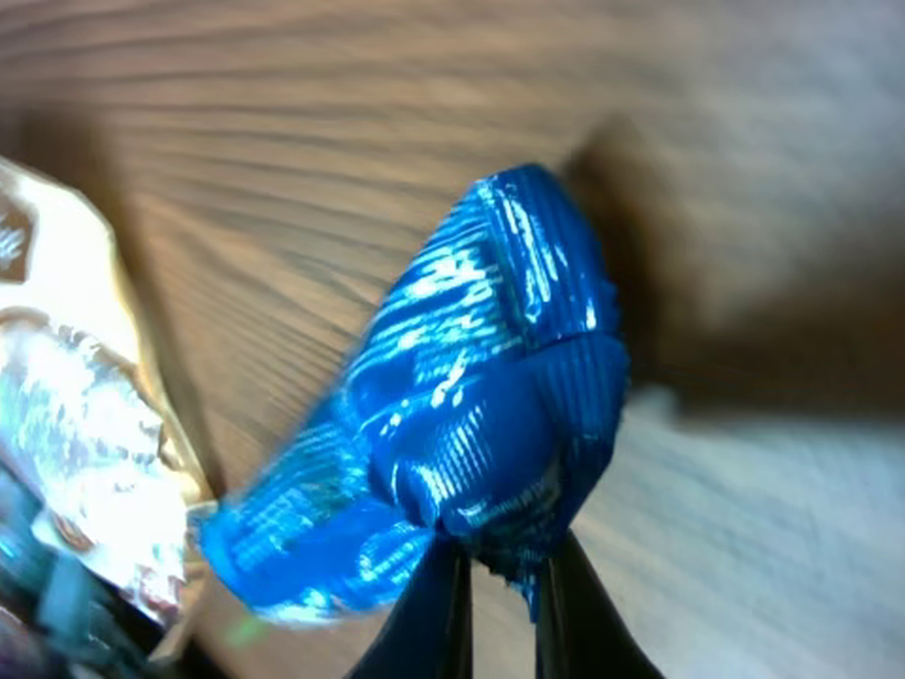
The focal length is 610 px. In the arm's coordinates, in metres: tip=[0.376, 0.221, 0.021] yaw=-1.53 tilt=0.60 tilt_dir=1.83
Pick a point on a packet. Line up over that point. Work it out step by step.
Packet: pixel (31, 351)
Spot straight below the gripper: (595, 448)
Error right in the image ~ -0.222 m
Error up in the image ~ -0.046 m (measured in the arm's xy plane; from this camera angle, the point appears above the landing spot)
Image right, in the arm's axes = (cos(yaw), sin(yaw)) = (cos(-1.53), sin(-1.53)) = (0.041, -0.999)
Image up, in the arm's axes = (-sin(yaw), cos(yaw)) = (0.999, 0.041)
Move = error right * image right + error up * image up = -0.222 * (0.041, -0.999) + (-0.046) * (0.999, 0.041) = (-0.055, 0.220) m
Target = tip + move = (0.376, 0.221) + (-0.055, 0.220) = (0.321, 0.441) m
Length of the move = sqrt((-0.055)**2 + 0.220**2) = 0.227 m
Lined up before the move (within 0.02 m)? 0.227 >= 0.02, so no
